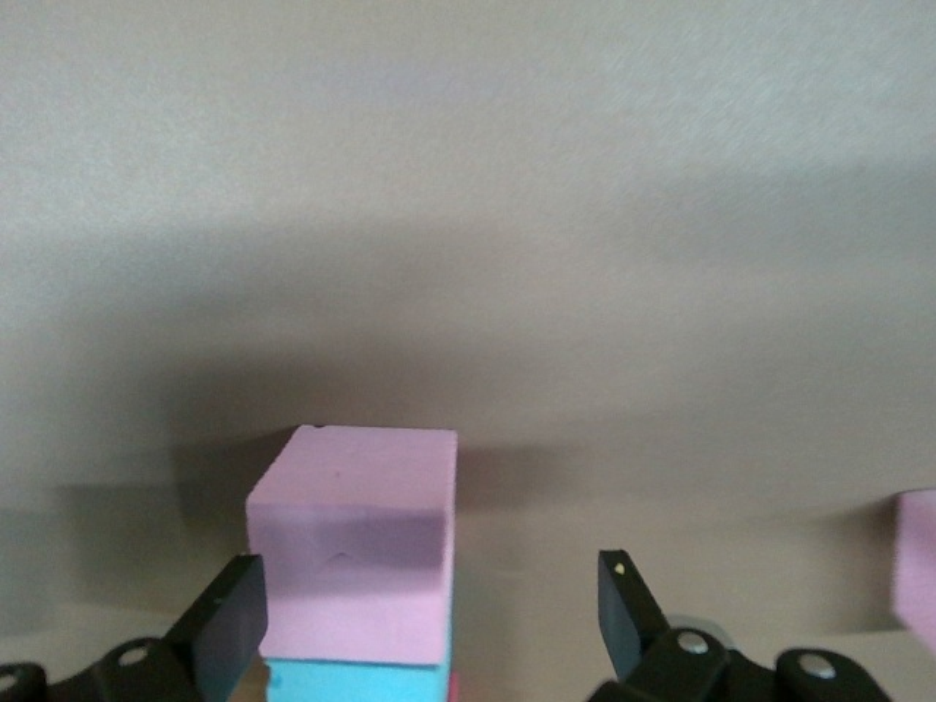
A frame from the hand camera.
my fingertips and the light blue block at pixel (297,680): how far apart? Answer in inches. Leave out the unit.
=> 2.8
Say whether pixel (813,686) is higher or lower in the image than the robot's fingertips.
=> lower
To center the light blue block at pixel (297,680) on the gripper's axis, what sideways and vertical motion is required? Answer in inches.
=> left: 1.8, down: 2.0
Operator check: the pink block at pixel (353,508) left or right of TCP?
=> left
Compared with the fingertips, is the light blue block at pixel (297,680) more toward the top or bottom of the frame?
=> bottom
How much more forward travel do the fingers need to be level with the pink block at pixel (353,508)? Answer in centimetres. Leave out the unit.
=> 0.5
